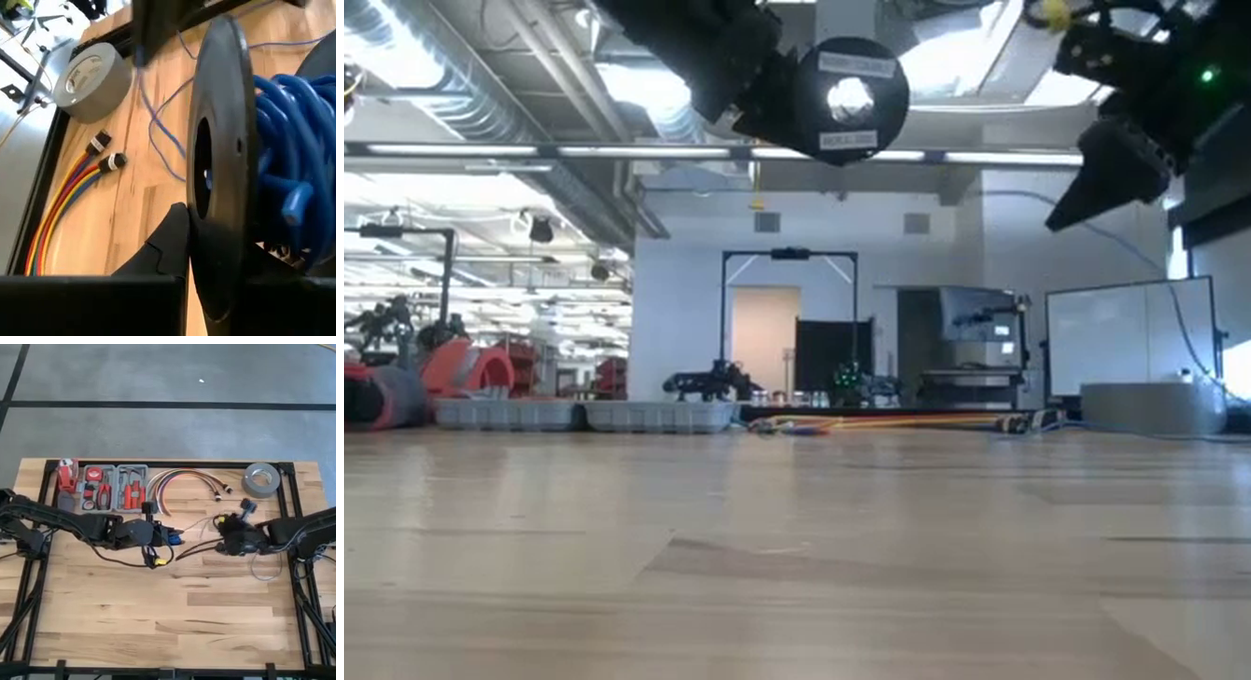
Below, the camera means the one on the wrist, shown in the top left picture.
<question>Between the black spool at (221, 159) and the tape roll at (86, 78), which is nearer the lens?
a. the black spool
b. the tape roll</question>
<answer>a</answer>
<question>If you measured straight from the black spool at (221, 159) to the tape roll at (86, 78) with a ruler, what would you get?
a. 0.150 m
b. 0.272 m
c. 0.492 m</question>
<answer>c</answer>
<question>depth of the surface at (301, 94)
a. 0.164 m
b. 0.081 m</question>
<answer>b</answer>
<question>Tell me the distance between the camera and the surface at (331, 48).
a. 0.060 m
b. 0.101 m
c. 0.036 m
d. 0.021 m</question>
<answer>b</answer>
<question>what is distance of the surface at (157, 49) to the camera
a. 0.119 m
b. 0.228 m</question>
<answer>b</answer>
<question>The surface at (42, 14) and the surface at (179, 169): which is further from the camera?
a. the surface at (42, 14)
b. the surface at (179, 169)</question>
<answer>a</answer>
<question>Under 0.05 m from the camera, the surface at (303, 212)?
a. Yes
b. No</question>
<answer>b</answer>
